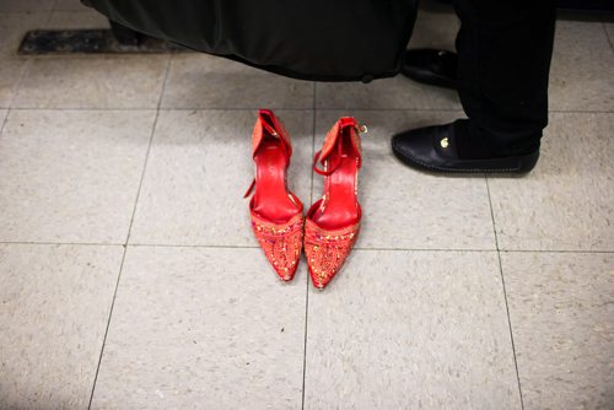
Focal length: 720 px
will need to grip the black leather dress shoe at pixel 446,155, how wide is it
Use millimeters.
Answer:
80mm
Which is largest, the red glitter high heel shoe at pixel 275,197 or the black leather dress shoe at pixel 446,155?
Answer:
the red glitter high heel shoe
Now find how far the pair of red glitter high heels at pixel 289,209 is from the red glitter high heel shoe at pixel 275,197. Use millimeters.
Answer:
32mm
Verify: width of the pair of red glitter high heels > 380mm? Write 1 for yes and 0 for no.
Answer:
0
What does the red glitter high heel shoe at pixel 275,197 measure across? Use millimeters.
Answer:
79mm
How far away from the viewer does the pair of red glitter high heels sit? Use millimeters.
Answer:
1148mm
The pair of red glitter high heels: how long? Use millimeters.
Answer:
289mm
